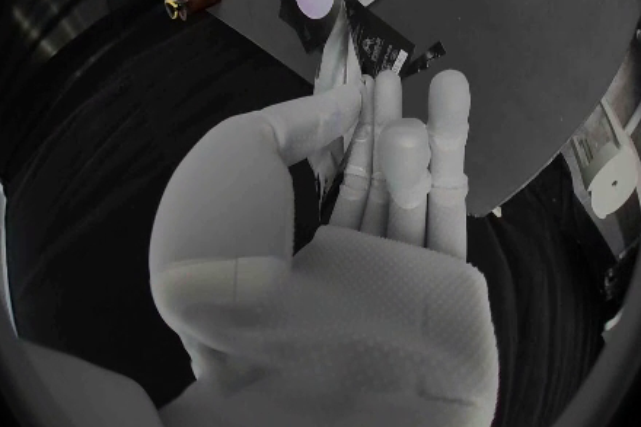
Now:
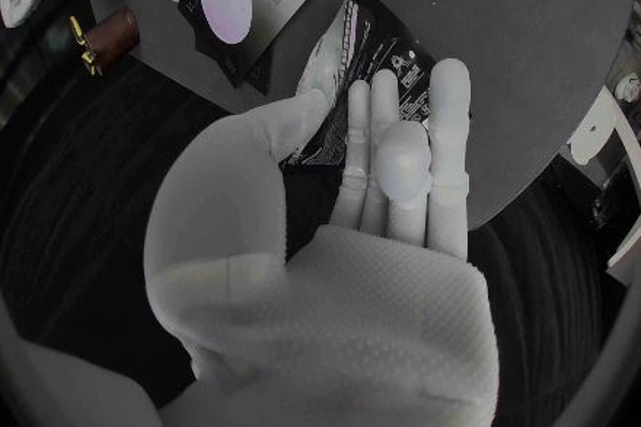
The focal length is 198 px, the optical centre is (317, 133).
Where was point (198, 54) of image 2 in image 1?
[280, 21]
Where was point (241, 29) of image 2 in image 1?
[323, 9]
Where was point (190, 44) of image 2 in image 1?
[274, 11]
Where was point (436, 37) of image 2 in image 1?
[459, 42]
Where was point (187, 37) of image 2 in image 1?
[271, 5]
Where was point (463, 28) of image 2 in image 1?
[478, 39]
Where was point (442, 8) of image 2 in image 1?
[464, 22]
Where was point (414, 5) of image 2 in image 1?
[446, 17]
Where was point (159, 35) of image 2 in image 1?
out of view
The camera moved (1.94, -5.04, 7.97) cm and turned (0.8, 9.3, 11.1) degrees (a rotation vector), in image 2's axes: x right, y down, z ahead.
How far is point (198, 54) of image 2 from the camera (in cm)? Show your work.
Match in image 1: (280, 21)
Lens distortion: too large to triangulate
Depth ~ 26.3 cm
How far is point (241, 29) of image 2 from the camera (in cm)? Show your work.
Match in image 1: (323, 9)
Lens distortion: too large to triangulate
Depth ~ 20.3 cm
